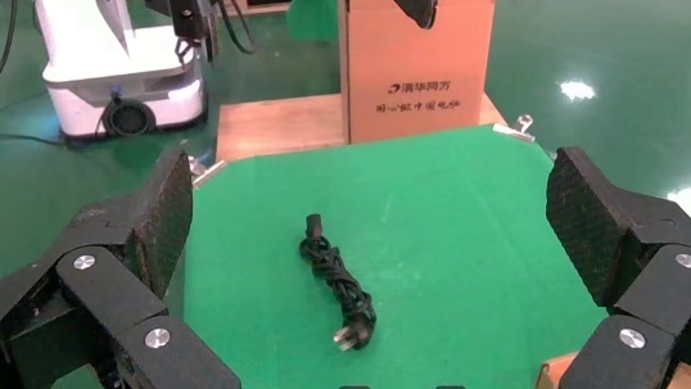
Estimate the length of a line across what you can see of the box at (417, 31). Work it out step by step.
True span ≈ 43.0 cm
Endpoints: (341, 35), (491, 29)
Apparent span = √((491 − 341)² + (35 − 29)²) = 150 px
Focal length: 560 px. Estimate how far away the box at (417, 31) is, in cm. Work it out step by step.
Depth = focal length × true span / apparent span = 560 × 43.0 / 150 = 160.5 cm
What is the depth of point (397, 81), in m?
1.642
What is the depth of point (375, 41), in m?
1.552
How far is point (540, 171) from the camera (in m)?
0.915
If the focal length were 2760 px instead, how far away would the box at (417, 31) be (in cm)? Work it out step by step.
Depth = focal length × true span / apparent span = 2760 × 43.0 / 150 = 791.2 cm
